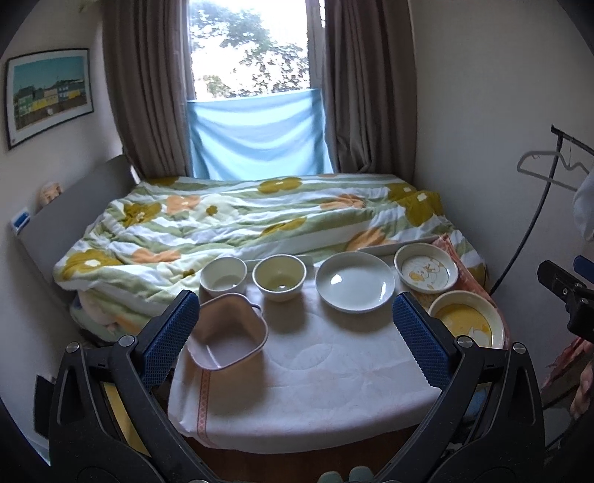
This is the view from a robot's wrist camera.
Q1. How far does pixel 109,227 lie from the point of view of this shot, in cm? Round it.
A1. Roughly 91 cm

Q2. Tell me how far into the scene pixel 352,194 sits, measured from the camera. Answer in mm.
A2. Roughly 1230 mm

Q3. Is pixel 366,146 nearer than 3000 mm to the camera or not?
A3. Yes

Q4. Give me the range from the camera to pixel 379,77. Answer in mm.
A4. Roughly 1177 mm

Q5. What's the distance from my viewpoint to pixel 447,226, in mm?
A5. Roughly 876 mm

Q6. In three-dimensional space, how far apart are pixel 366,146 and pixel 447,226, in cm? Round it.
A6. Roughly 81 cm

